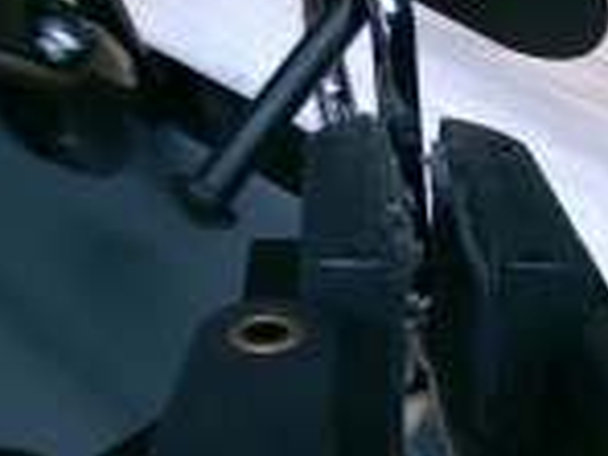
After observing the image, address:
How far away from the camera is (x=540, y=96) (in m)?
0.30

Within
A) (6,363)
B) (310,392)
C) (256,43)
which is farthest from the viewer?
(256,43)

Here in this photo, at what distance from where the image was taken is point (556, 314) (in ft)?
0.26

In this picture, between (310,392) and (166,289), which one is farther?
(166,289)

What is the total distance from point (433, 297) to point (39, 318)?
0.708ft

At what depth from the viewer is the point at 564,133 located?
0.979 feet

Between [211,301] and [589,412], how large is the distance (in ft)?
0.73

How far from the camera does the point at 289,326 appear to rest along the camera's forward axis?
0.250ft

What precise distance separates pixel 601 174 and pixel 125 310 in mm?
162

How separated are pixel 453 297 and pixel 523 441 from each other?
1.6cm

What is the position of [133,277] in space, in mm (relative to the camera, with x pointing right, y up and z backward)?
(-54, -15, -290)

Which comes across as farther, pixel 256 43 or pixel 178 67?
pixel 256 43

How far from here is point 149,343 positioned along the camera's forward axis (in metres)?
0.28

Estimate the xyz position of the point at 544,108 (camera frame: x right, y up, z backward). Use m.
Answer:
(0.082, 0.041, -0.301)

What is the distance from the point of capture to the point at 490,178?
9.3cm

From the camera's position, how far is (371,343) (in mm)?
82

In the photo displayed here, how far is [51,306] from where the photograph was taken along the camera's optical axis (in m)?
0.29

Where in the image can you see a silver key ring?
(384,30)
